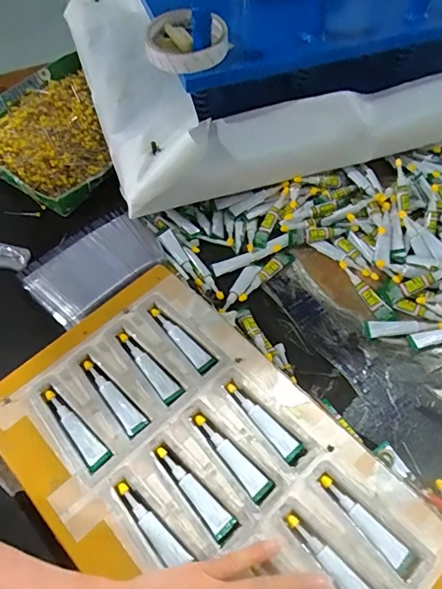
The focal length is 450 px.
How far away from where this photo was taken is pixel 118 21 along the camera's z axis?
2.142 feet

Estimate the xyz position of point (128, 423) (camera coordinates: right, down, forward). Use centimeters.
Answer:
(-8.3, 11.5, 39.8)

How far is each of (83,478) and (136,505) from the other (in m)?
0.05

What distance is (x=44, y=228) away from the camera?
587 mm

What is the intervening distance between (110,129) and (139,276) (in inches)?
8.24

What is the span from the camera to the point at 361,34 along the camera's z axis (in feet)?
1.69

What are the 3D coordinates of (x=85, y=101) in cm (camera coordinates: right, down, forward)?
(-20.4, -29.1, 67.2)

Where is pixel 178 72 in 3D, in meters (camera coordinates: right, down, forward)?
(-0.045, -0.234, 0.472)

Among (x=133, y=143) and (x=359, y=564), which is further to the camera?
(x=133, y=143)

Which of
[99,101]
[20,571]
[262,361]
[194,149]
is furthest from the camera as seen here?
[99,101]

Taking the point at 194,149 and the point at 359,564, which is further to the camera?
the point at 194,149

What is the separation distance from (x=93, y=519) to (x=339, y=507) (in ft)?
0.65

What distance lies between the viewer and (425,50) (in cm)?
54.9

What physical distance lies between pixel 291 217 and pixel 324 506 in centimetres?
32.2

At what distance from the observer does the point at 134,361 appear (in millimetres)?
431

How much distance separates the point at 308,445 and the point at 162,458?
0.13 meters

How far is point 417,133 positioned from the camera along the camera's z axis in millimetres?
571

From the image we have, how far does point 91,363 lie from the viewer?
0.43 metres

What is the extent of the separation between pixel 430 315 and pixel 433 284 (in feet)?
0.11

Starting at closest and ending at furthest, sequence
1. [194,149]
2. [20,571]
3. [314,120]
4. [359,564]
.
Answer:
1. [20,571]
2. [359,564]
3. [194,149]
4. [314,120]

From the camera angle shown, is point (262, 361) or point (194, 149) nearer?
point (262, 361)

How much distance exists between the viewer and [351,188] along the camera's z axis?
22.42 inches

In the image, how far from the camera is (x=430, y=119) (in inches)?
22.20
